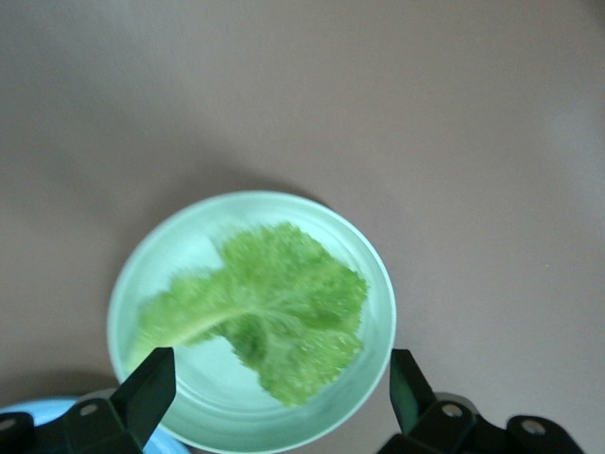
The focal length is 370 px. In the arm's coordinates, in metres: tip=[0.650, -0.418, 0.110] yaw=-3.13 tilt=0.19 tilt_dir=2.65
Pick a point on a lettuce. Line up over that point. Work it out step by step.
Lettuce: pixel (282, 300)
Going straight down, the gripper lands at: (267, 295)
Offset right in the image ≈ 0.011 m
Offset up in the image ≈ -0.004 m
Image right, in the arm's axes = (cos(yaw), sin(yaw)) = (cos(-3.13), sin(-3.13)) = (-1.000, -0.012)
Image up, in the arm's axes = (-sin(yaw), cos(yaw)) = (0.012, -1.000)
Move = offset right × image right + offset up × image up = 0.011 × (-1.000, -0.012) + (-0.004) × (0.012, -1.000) = (-0.011, 0.004) m
Target = tip + move = (0.650, -0.418) + (-0.011, 0.004) = (0.639, -0.414) m
Length of the move = √((-0.011)² + 0.004²) = 0.012 m
Already lined up (within 0.02 m)? 0.012 < 0.02, so yes
